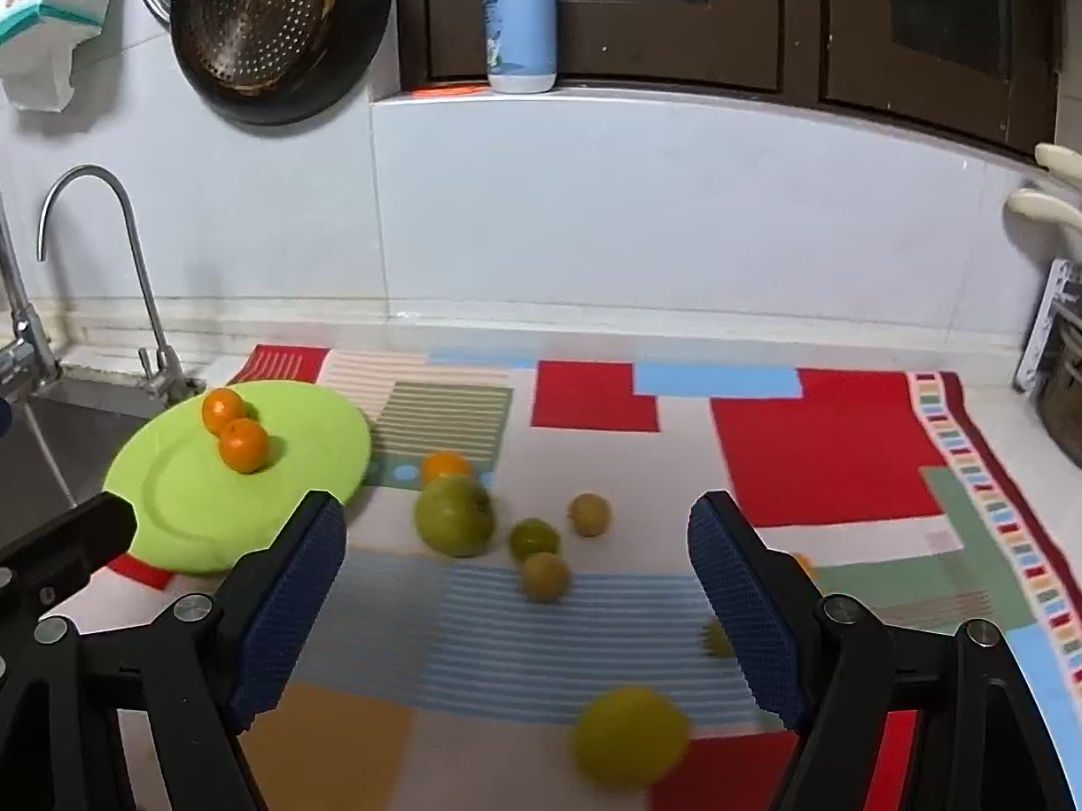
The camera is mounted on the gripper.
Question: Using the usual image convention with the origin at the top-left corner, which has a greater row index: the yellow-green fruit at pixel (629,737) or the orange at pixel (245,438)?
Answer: the yellow-green fruit

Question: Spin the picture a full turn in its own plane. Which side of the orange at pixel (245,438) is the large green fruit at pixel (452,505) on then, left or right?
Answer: right

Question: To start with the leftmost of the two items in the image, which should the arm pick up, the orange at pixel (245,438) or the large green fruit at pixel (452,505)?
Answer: the orange

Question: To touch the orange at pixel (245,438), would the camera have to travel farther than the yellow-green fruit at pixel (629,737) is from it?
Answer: yes

